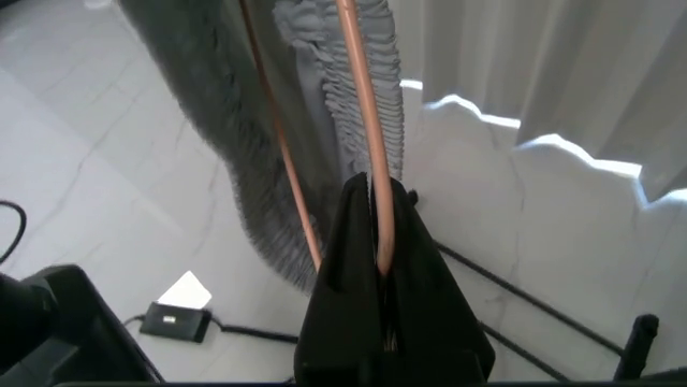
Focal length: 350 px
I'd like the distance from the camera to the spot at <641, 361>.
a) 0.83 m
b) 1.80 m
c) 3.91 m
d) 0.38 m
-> a) 0.83 m
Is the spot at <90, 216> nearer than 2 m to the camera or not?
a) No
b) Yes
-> b) Yes
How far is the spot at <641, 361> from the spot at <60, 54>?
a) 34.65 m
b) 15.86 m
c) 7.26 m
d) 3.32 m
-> d) 3.32 m
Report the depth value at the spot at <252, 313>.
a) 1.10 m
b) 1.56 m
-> a) 1.10 m
